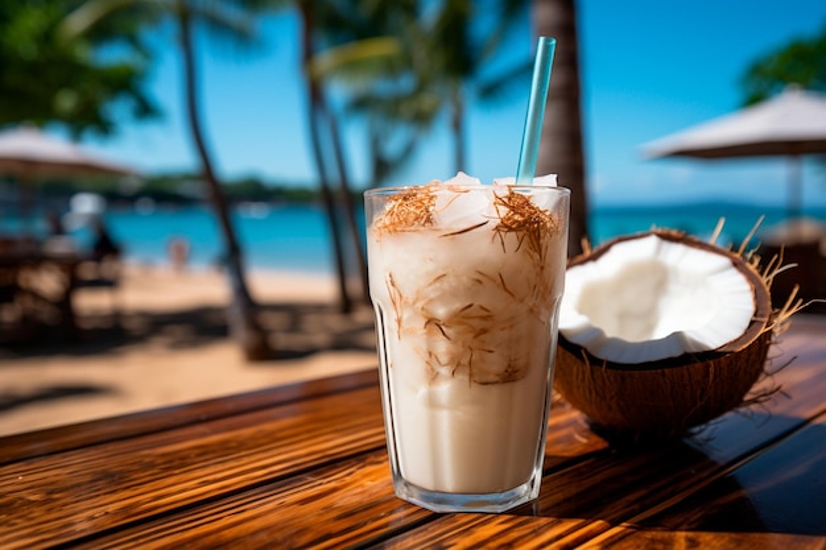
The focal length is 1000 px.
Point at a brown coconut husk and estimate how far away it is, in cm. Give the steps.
Position in the image: (673, 377)
Opposite edges: (583, 412), (797, 301)
Span in the image = sqrt((797 - 583)**2 + (412 - 301)**2) = 241 px
Physical span ~ 10.9 cm
Depth = focal length * physical span / span in the image = 1000 * 10.9 / 241 = 45.2 cm
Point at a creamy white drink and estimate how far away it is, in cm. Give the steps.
Position in the image: (469, 330)
Opposite edges: (463, 491), (471, 182)
Span in the image = sqrt((471 - 463)**2 + (491 - 182)**2) = 309 px
Physical span ~ 12.6 cm
Depth = focal length * physical span / span in the image = 1000 * 12.6 / 309 = 40.8 cm
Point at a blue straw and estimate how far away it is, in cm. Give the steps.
Position in the image: (536, 111)
Opposite edges: (523, 183), (548, 37)
Span in the image = sqrt((548 - 523)**2 + (183 - 37)**2) = 148 px
Physical span ~ 6.4 cm
Depth = focal length * physical span / span in the image = 1000 * 6.4 / 148 = 43.2 cm
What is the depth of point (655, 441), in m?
0.476
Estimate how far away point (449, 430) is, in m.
0.412
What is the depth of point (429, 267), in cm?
40.2
